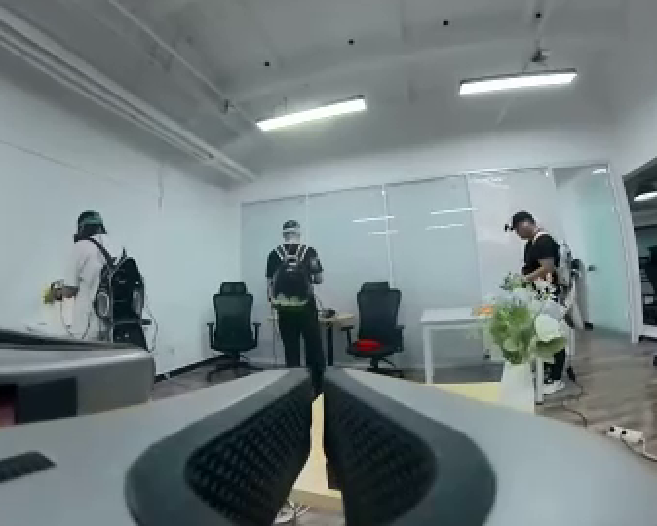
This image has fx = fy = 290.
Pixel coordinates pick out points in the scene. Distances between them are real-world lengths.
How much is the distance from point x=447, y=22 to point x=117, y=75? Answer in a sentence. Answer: The vector from point x=447, y=22 to point x=117, y=75 has a length of 3.6 metres.
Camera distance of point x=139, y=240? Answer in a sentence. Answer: The range from the camera to point x=139, y=240 is 2.7 metres.
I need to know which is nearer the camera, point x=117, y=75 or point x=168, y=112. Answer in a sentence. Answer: Looking at point x=117, y=75 and point x=168, y=112, the camera sits closer to point x=117, y=75.
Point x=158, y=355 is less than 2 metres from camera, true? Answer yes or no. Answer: No.
